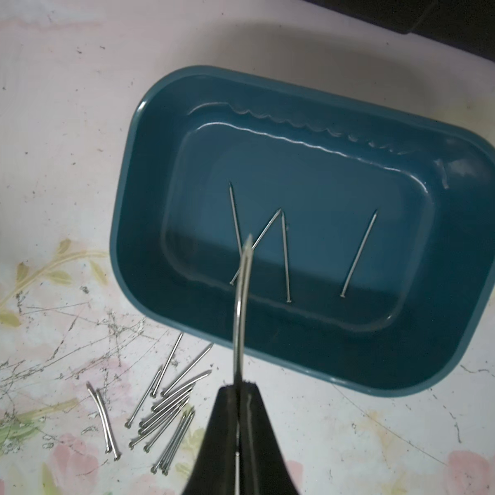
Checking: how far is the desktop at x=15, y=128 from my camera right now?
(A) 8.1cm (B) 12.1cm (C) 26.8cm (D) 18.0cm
C

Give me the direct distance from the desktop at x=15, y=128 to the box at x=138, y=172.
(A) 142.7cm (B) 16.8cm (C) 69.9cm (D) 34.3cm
B

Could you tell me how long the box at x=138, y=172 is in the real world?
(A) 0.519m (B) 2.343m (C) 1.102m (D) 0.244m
D

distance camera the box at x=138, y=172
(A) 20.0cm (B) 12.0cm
A

